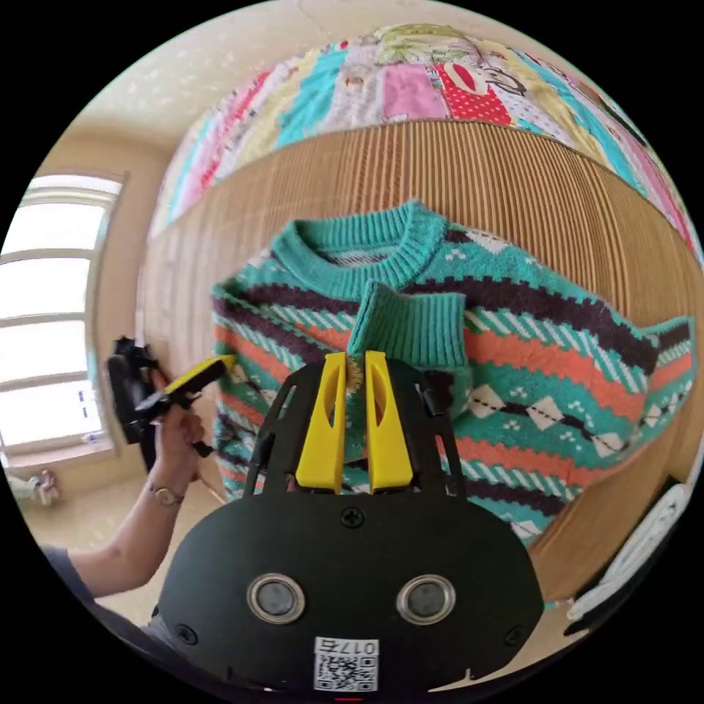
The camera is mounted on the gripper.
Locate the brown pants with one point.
no brown pants in this image
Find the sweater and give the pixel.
(513, 352)
